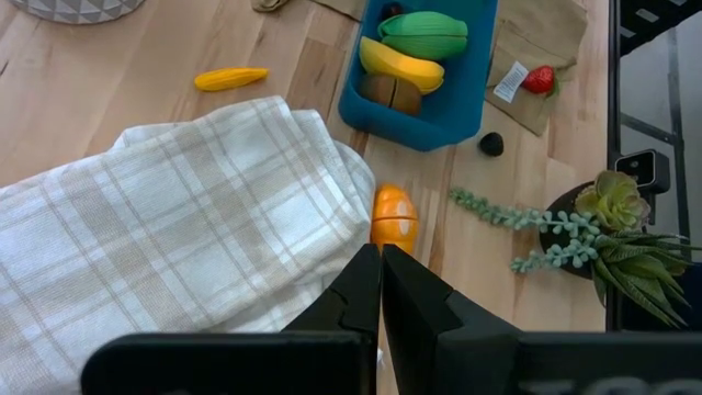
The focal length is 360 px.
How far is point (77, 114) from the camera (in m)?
0.280
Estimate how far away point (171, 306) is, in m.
0.248
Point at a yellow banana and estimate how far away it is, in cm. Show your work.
Location: (225, 78)
Opposite edges: (195, 83), (268, 71)
Size in pixels = √((268 − 195)² + (83 − 71)²) = 74 px
True size ≈ 6.4 cm
Depth = focal length × true size ÷ size in pixels = 360 × 6.4 ÷ 74 = 31.1 cm
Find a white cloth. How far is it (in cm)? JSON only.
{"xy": [183, 234], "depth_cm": 26.4}
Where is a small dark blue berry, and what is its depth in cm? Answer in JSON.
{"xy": [490, 144], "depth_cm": 38.4}
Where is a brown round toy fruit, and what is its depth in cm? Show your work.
Location: (393, 92)
Opposite edges: (362, 81), (420, 102)
Size in pixels = √((420 − 362)² + (102 − 81)²) = 62 px
True size ≈ 5.7 cm
Depth = focal length × true size ÷ size in pixels = 360 × 5.7 ÷ 62 = 33.1 cm
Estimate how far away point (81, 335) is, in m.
0.223
